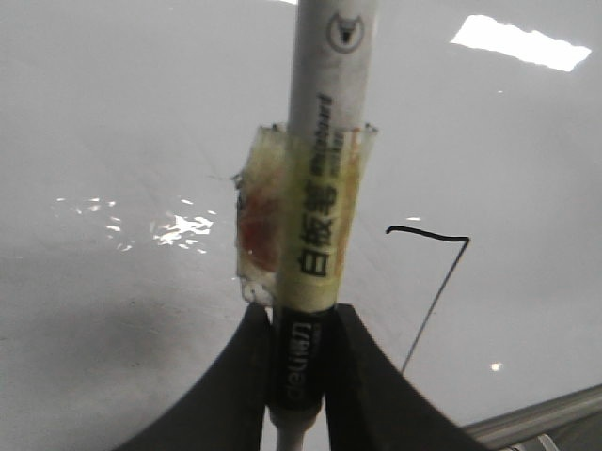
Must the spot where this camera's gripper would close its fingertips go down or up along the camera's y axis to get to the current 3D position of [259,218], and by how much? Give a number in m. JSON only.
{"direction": "up", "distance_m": 0.030}

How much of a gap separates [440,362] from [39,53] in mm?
254

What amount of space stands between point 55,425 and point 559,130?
33.7cm

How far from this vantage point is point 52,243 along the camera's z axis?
172mm

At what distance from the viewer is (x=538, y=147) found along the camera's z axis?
31.4cm

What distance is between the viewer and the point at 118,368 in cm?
18.6

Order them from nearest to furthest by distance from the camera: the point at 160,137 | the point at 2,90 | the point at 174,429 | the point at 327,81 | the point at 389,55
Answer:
the point at 174,429
the point at 327,81
the point at 2,90
the point at 160,137
the point at 389,55

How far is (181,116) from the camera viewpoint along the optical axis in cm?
19.4

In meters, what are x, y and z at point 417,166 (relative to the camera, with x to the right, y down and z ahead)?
(0.065, -0.023, 0.262)

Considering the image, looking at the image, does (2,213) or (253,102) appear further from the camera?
(253,102)

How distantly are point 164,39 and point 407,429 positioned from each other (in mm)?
174

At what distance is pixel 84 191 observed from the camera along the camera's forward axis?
17.7 centimetres

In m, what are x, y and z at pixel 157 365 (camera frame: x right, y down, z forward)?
(-0.060, 0.066, 0.193)

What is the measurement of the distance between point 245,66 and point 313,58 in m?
0.129

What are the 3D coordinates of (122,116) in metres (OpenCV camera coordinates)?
(-0.070, -0.036, 0.183)

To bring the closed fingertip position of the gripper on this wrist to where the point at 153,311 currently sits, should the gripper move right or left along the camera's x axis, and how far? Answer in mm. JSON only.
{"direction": "left", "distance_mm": 60}

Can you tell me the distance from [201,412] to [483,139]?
0.262 metres

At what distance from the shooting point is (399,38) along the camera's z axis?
252 millimetres

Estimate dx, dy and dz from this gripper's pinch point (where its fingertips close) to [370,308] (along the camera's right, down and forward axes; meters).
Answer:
(0.037, 0.022, 0.133)

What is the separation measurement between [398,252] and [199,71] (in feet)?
0.462

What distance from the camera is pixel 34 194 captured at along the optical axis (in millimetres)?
168

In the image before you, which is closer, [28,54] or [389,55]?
[28,54]

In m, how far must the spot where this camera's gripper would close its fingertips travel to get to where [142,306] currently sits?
0.097

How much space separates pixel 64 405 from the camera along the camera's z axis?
0.177 m

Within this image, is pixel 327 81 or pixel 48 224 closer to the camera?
pixel 327 81

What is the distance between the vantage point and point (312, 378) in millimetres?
107

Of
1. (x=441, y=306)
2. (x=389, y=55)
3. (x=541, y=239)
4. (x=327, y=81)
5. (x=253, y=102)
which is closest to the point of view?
(x=327, y=81)
